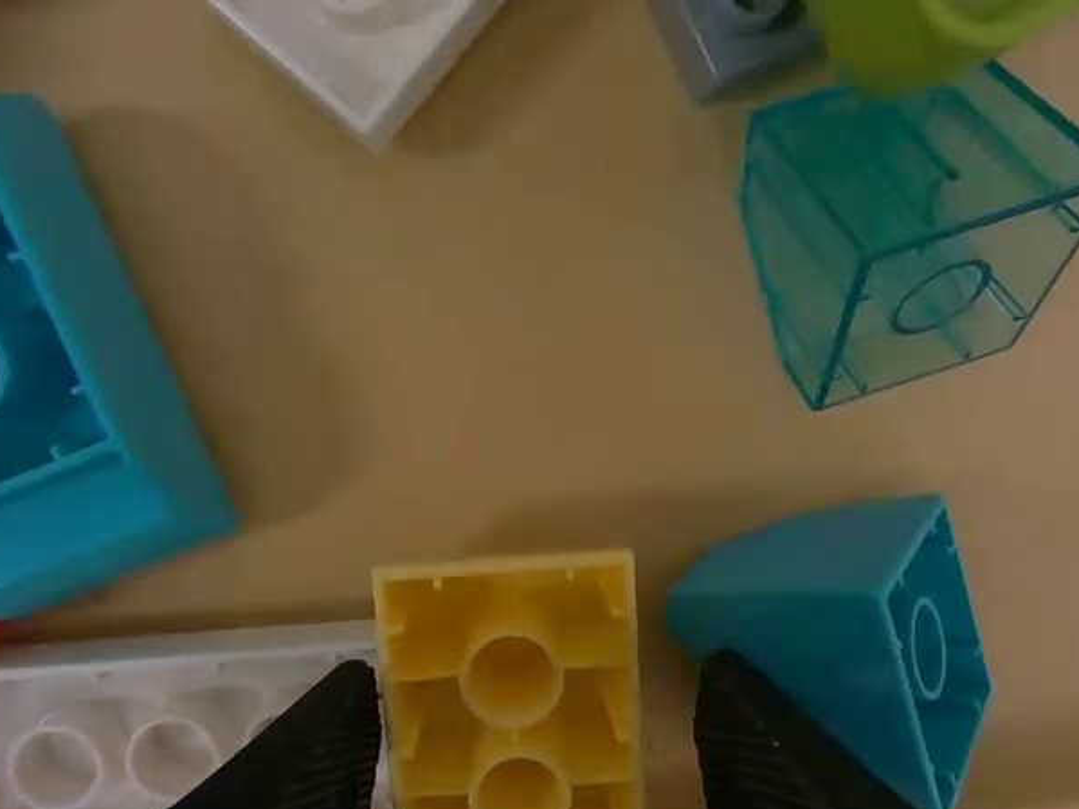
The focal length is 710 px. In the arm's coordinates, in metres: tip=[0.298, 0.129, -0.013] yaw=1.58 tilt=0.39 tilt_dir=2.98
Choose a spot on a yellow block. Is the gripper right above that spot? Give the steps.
Yellow block: pixel (512, 710)
Where the gripper would land: (541, 694)
Offset right in the picture ≈ -0.005 m
Offset up in the picture ≈ 0.005 m (as if seen from straight overhead; perspective puts the point's pixel below the landing spot)
Picture right, in the arm's axes = (cos(yaw), sin(yaw)) = (cos(1.58), sin(1.58)) = (-0.009, 1.000)
Picture up, in the arm's axes = (-sin(yaw), cos(yaw)) = (-1.000, -0.009)
Move = offset right · picture right + offset up · picture up = -0.005 · (-0.009, 1.000) + 0.005 · (-1.000, -0.009) = (-0.005, -0.005) m
Target = tip + move = (0.298, 0.129) + (-0.005, -0.005) = (0.293, 0.124) m
Length of the move = √((-0.005)² + (-0.005)²) = 0.007 m
Lined up (within 0.02 m)? 0.007 < 0.02, so yes
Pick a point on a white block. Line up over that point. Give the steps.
White block: pixel (179, 737)
Where the gripper would land: (541, 694)
Offset right in the picture ≈ -0.053 m
Offset up in the picture ≈ -0.010 m
Picture right, in the arm's axes = (cos(yaw), sin(yaw)) = (cos(1.58), sin(1.58)) = (-0.009, 1.000)
Picture up, in the arm's axes = (-sin(yaw), cos(yaw)) = (-1.000, -0.009)
Move = offset right · picture right + offset up · picture up = -0.053 · (-0.009, 1.000) + (-0.010) · (-1.000, -0.009) = (0.010, -0.053) m
Target = tip + move = (0.298, 0.129) + (0.010, -0.053) = (0.308, 0.076) m
Length of the move = √(0.010² + (-0.053)²) = 0.054 m
Lined up to begin with (within 0.02 m)? 0.054 ≥ 0.02, so no
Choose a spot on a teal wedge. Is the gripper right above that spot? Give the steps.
Teal wedge: pixel (813, 593)
Where the gripper would land: (541, 694)
Offset right in the picture ≈ 0.029 m
Offset up in the picture ≈ 0.018 m
Picture right, in the arm's axes = (cos(yaw), sin(yaw)) = (cos(1.58), sin(1.58)) = (-0.009, 1.000)
Picture up, in the arm's axes = (-sin(yaw), cos(yaw)) = (-1.000, -0.009)
Move = offset right · picture right + offset up · picture up = 0.029 · (-0.009, 1.000) + 0.018 · (-1.000, -0.009) = (-0.018, 0.029) m
Target = tip + move = (0.298, 0.129) + (-0.018, 0.029) = (0.280, 0.158) m
Length of the move = √((-0.018)² + 0.029²) = 0.034 m
Lined up (within 0.02 m)? 0.034 ≥ 0.02, so no
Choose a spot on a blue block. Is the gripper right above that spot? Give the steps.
Blue block: pixel (99, 397)
Where the gripper would land: (541, 694)
Offset right in the picture ≈ -0.053 m
Offset up in the picture ≈ 0.040 m
Picture right, in the arm's axes = (cos(yaw), sin(yaw)) = (cos(1.58), sin(1.58)) = (-0.009, 1.000)
Picture up, in the arm's axes = (-sin(yaw), cos(yaw)) = (-1.000, -0.009)
Move = offset right · picture right + offset up · picture up = -0.053 · (-0.009, 1.000) + 0.040 · (-1.000, -0.009) = (-0.040, -0.053) m
Target = tip + move = (0.298, 0.129) + (-0.040, -0.053) = (0.258, 0.076) m
Length of the move = √((-0.040)² + (-0.053)²) = 0.066 m
Lined up (within 0.02 m)? 0.066 ≥ 0.02, so no
